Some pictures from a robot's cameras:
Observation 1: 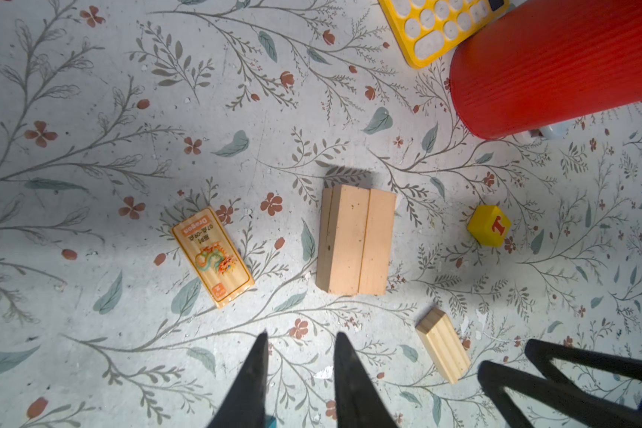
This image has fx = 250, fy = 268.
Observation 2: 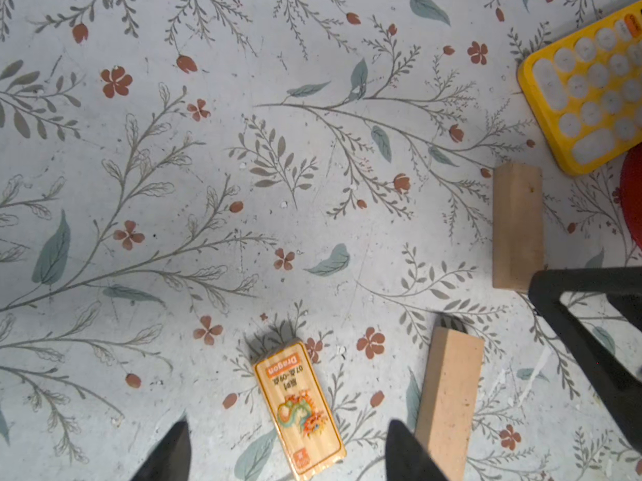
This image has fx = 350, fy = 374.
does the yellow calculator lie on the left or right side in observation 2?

Right

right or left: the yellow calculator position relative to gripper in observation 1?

Right

